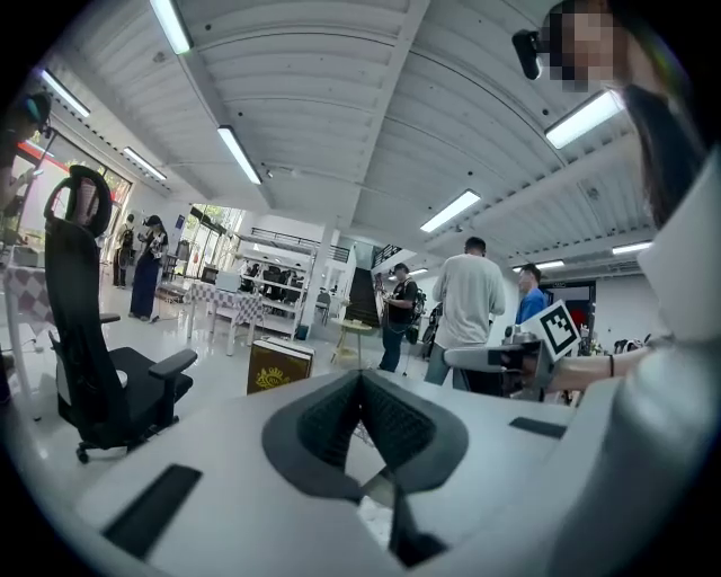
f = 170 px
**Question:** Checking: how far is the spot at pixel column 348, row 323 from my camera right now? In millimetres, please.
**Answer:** 2294 millimetres.

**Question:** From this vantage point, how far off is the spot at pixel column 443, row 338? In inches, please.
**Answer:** 45.4 inches.

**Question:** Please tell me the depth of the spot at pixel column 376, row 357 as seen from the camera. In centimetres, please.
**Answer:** 325.5 centimetres.

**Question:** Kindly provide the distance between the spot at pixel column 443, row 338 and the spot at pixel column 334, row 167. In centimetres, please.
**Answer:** 261.5 centimetres.

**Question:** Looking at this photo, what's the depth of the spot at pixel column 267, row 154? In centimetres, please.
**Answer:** 200.9 centimetres.

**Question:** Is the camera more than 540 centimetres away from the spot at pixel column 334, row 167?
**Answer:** Nope.

